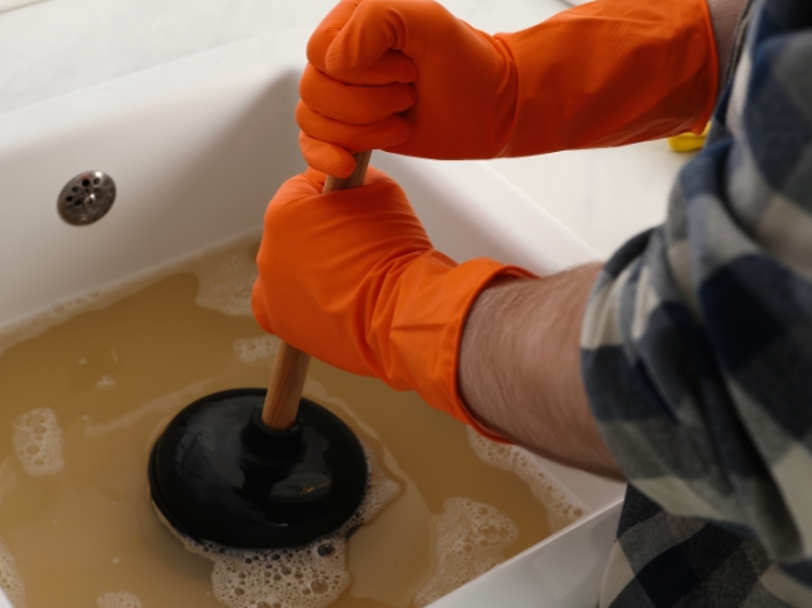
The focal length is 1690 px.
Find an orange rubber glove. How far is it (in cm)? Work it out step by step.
Location: (503, 80)
Edges: (301, 92), (716, 63)
Apparent size = √((716 − 301)² + (92 − 63)²) = 416 px
Real size ≈ 23.3 cm
Distance from the camera = focal length × real size / apparent size = 1690 × 23.3 / 416 = 94.7 cm
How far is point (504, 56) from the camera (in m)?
0.94
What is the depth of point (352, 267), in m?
0.88
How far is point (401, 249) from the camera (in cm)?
88.4
